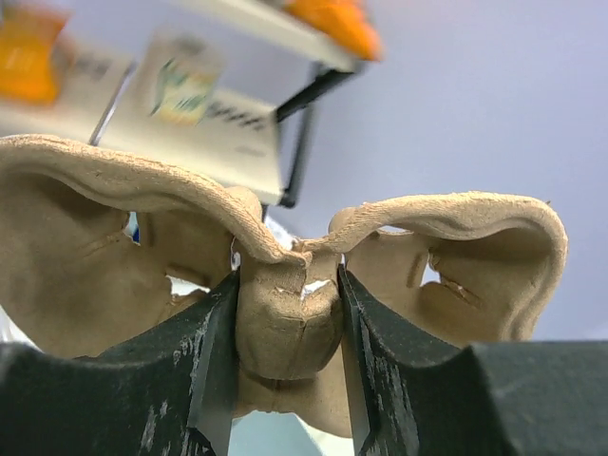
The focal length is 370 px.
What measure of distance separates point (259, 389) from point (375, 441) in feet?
0.223

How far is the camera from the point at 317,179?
74.4 cm

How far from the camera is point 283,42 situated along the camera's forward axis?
1.186 ft

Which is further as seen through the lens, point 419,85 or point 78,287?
point 419,85

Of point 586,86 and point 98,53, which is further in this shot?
point 98,53

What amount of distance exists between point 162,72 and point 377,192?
1.357ft

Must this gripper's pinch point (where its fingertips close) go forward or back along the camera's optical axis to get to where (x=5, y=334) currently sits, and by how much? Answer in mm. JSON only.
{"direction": "forward", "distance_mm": 216}

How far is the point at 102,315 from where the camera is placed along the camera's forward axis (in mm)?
146

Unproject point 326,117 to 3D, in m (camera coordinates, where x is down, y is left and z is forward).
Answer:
(-0.204, -0.036, 0.673)

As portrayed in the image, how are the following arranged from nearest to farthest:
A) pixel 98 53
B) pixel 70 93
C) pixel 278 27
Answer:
pixel 278 27, pixel 70 93, pixel 98 53

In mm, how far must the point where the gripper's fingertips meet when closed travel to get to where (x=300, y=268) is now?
33

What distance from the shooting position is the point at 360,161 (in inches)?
27.00

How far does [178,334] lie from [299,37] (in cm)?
34.6

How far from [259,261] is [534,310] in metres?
0.104

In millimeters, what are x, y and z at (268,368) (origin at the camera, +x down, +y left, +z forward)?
(45, 12, 121)

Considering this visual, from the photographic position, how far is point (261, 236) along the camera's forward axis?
11.2 cm

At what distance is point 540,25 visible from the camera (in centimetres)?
48.4

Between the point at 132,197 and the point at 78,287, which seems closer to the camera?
the point at 132,197

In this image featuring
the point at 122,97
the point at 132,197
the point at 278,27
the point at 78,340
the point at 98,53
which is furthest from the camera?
the point at 98,53

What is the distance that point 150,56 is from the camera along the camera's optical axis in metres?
0.461

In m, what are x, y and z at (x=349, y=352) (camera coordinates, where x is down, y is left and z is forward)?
(0.036, -0.013, 0.110)

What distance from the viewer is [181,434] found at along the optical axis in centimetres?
7.2

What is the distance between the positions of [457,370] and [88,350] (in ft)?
0.477

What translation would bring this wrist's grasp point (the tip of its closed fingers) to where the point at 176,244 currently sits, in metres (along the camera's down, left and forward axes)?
(-0.014, 0.047, 0.002)

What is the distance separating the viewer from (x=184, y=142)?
1.664 ft

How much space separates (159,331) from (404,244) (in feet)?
0.362

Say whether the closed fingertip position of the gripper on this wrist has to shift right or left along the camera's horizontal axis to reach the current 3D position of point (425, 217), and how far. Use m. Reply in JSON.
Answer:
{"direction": "right", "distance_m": 0.044}
